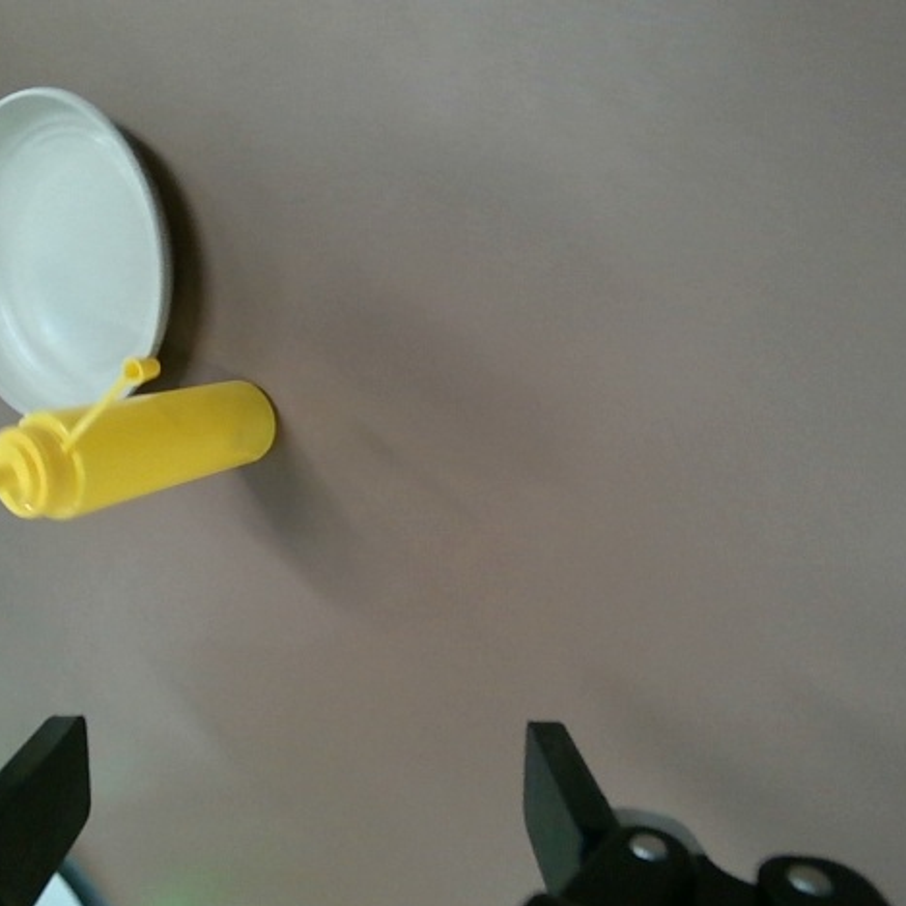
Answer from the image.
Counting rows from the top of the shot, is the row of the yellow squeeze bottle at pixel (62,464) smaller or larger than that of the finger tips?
smaller

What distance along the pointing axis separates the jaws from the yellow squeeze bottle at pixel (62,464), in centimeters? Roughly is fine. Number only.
14

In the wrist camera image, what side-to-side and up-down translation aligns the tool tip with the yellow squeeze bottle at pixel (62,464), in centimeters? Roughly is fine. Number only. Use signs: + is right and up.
(-11, +4)

